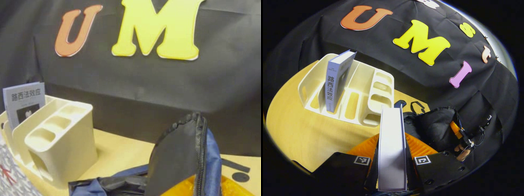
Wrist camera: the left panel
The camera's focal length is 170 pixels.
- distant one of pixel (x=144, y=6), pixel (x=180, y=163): Pixel (x=144, y=6)
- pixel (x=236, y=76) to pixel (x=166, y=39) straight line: 28 centimeters
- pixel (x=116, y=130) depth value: 74 centimeters
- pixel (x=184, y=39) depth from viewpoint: 54 centimeters
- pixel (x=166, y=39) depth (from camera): 57 centimeters
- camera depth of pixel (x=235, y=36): 44 centimeters
